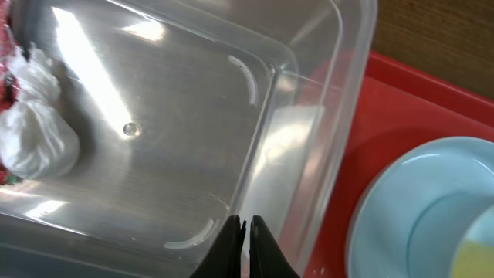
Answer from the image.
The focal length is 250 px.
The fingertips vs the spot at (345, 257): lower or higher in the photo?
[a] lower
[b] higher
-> b
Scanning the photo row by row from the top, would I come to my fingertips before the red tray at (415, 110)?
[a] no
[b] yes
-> a
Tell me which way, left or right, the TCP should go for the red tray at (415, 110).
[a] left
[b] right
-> b
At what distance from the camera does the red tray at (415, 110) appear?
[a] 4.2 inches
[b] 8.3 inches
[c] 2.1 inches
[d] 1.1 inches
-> b
